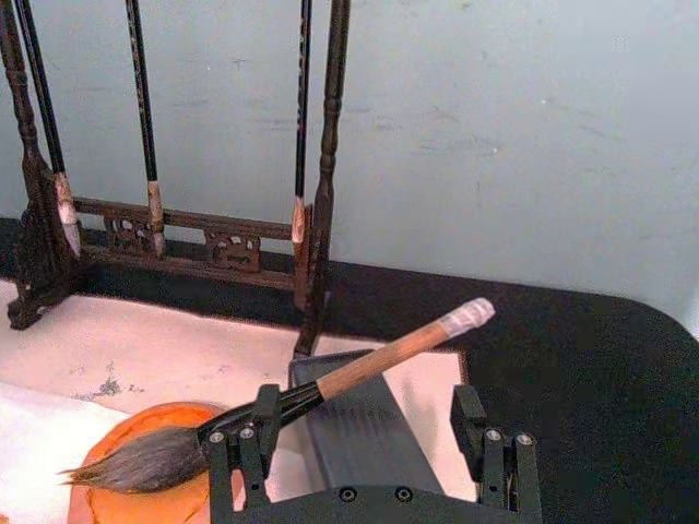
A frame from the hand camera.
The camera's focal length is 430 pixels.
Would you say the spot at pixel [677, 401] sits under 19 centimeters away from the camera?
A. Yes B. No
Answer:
B
